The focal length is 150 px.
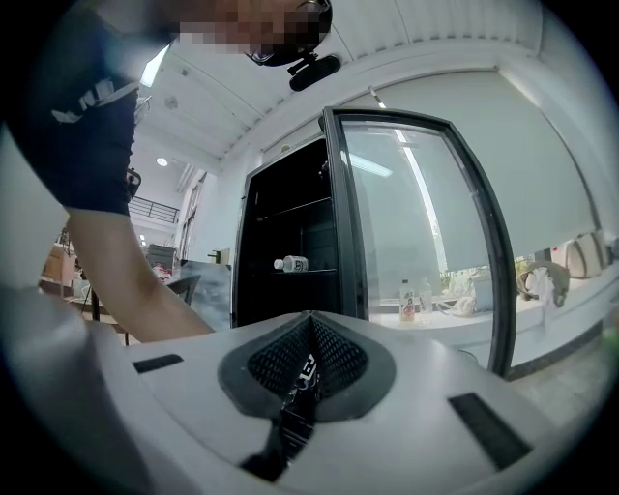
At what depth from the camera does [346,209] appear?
0.220 meters

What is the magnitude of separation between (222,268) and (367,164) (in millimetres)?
1622

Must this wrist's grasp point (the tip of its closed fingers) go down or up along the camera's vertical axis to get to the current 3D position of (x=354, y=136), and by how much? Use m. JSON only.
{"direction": "up", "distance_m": 0.309}

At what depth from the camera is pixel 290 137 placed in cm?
182.9

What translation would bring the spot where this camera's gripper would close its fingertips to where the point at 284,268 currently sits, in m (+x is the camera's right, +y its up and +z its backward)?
(-0.087, -0.034, -0.377)

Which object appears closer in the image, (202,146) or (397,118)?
(397,118)

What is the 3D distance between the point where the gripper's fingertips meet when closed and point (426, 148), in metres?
0.466

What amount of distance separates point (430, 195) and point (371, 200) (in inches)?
5.98

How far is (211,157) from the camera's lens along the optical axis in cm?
241.1

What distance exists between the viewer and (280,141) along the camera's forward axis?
1972 millimetres

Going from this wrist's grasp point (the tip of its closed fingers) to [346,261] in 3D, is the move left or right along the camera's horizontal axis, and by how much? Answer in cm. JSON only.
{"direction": "right", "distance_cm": 5.5}

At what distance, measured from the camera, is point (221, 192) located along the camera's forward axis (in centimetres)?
224.2

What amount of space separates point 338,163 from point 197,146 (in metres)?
3.451

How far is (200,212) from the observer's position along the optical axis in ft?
9.395

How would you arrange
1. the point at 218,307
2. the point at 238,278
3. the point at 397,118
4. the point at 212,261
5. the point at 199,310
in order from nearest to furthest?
the point at 397,118
the point at 238,278
the point at 199,310
the point at 218,307
the point at 212,261

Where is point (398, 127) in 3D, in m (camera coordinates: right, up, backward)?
(0.230, 0.308, -0.295)

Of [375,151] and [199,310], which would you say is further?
[199,310]

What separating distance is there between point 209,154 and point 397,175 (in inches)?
139.10

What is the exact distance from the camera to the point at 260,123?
1.867m

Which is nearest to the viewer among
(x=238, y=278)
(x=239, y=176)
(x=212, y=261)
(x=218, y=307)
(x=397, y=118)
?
(x=397, y=118)

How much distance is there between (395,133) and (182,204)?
9294 mm

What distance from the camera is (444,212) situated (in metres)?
0.274

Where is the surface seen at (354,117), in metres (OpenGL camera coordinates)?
(0.106, 0.319, -0.298)

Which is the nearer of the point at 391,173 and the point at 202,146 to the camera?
the point at 391,173

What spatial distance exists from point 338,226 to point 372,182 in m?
0.163

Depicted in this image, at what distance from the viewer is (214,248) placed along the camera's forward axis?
6.369ft

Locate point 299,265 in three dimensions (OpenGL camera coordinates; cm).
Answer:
(-4.7, -8.1, -50.9)
